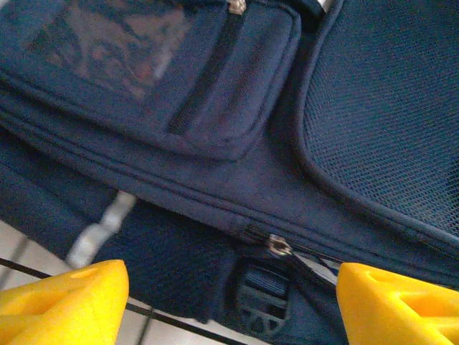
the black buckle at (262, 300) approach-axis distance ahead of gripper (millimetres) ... 39
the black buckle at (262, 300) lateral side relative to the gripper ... right
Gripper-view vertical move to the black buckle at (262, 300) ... down
